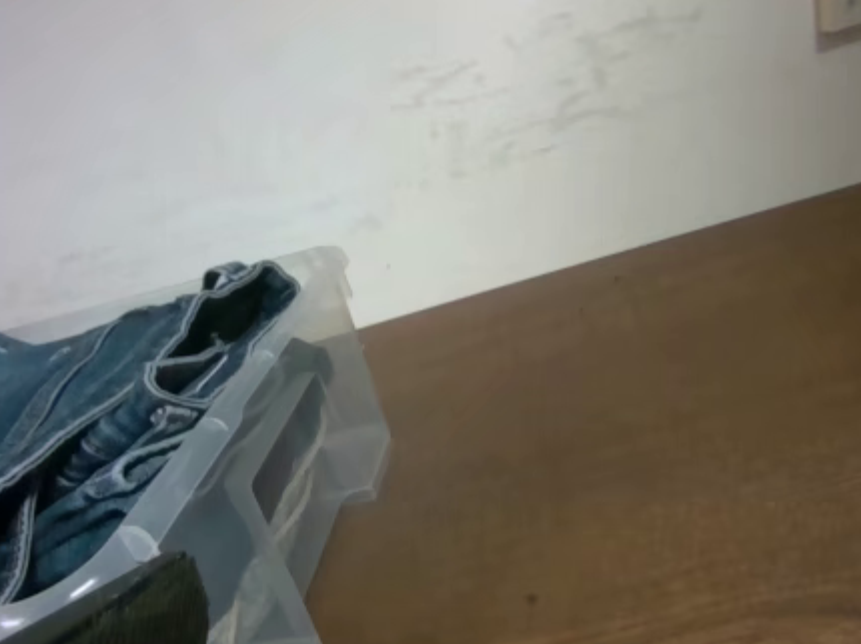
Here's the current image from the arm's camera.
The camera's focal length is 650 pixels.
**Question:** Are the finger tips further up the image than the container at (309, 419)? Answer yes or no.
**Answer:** no

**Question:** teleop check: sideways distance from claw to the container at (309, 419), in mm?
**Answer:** 115 millimetres to the left

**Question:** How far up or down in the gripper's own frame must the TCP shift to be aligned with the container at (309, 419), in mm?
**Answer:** 115 millimetres down

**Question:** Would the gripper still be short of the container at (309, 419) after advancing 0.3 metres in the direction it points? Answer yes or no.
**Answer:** no

